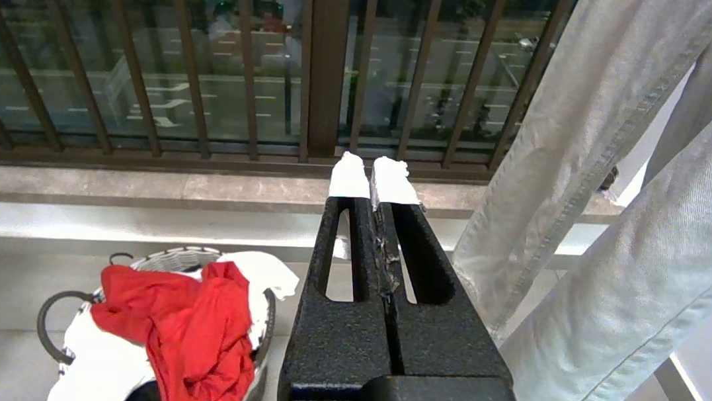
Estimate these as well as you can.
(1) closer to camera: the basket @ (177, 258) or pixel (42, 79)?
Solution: The basket @ (177, 258), I think.
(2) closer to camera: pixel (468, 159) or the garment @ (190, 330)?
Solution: The garment @ (190, 330), I think.
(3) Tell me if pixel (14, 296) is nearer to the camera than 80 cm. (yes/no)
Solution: no
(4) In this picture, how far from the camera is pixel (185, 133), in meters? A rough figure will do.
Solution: I'd estimate 1.13 m.
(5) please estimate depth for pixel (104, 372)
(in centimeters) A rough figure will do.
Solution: Pixel (104, 372) sits about 71 cm away.
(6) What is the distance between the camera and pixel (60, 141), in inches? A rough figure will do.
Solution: The camera is 43 in from pixel (60, 141).
